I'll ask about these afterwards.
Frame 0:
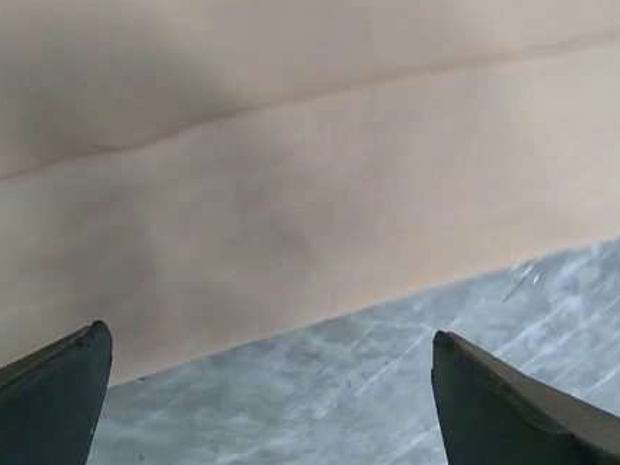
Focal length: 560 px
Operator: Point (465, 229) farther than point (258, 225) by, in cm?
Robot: Just about 5.0 cm.
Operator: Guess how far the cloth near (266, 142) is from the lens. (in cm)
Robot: Somewhere near 19.7 cm.
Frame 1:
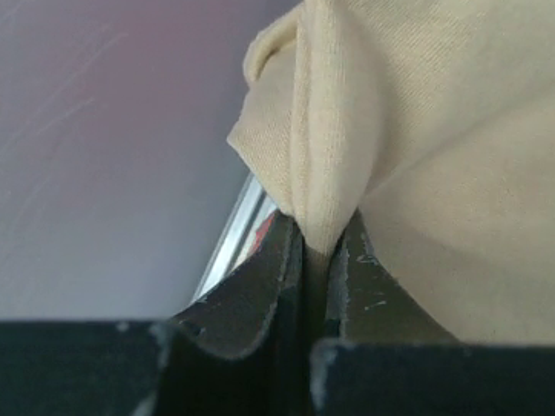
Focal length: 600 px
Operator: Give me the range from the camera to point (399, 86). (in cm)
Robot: Maybe 13.3 cm.
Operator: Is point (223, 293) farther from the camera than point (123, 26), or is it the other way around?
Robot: It would be point (123, 26).
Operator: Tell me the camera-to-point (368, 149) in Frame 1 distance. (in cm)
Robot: About 12.9 cm from the camera.
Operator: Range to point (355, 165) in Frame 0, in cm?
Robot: About 21.8 cm.
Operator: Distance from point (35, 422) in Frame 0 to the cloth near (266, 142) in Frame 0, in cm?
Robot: 12.1 cm or so.
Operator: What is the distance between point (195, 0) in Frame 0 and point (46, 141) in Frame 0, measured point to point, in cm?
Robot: The distance is about 6.0 cm.
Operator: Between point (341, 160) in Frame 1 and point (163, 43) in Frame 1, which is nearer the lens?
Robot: Point (341, 160) in Frame 1 is closer to the camera.
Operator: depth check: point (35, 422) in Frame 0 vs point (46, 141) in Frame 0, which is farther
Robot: Point (46, 141) in Frame 0 is the farther one.
